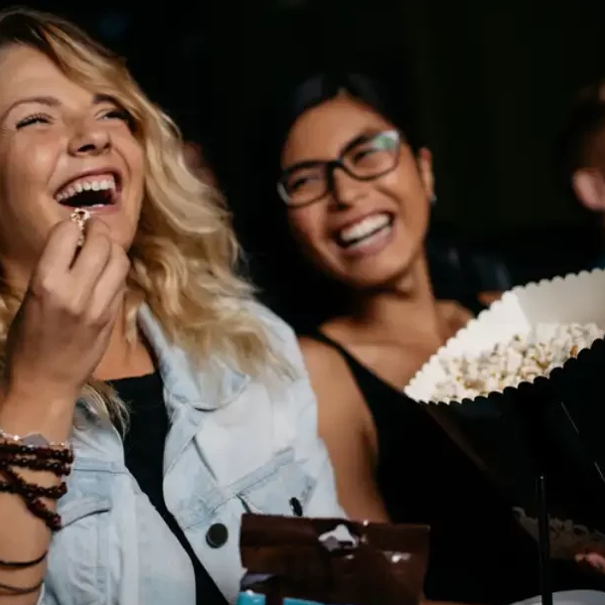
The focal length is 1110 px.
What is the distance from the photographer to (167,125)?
1.42m

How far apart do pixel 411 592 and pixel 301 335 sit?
465 millimetres

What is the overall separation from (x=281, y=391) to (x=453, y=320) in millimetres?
315

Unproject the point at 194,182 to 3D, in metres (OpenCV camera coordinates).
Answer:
(-0.14, -0.15, 1.39)

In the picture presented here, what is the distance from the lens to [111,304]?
1107mm

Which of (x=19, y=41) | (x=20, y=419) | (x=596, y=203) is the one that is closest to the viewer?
(x=20, y=419)

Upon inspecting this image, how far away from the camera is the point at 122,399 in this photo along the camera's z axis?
1276mm

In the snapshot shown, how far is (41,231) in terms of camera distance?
123cm

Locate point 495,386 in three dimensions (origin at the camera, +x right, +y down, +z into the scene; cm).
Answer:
(22, 10, 128)

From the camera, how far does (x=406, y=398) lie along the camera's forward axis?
4.80 feet

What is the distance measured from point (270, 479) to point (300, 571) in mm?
209

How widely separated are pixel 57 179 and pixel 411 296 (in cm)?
54

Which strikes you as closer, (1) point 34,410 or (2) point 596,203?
(1) point 34,410

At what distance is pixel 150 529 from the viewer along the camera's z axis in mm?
1205

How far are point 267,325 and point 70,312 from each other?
42 centimetres

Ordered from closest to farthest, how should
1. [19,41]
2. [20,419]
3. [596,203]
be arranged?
[20,419] < [19,41] < [596,203]

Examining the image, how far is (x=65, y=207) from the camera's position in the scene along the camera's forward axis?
124cm

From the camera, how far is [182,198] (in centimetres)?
137

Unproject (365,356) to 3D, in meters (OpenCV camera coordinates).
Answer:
(0.08, 0.07, 1.50)

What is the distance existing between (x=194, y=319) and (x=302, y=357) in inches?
6.4

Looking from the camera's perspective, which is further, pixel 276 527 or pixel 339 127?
pixel 339 127

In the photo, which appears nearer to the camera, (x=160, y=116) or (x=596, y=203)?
(x=160, y=116)

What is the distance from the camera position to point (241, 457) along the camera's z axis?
1296 mm
